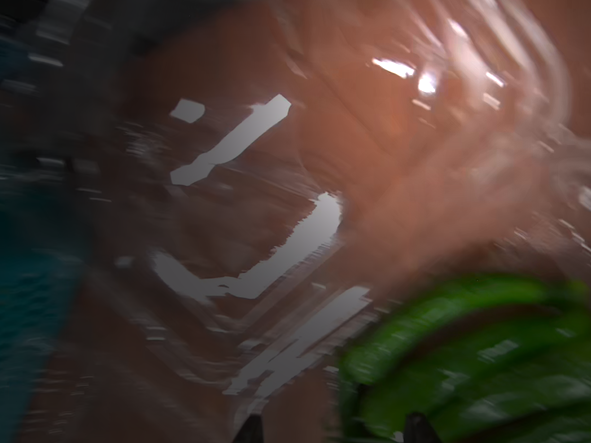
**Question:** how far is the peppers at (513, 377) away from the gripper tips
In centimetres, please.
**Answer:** 8.9 cm

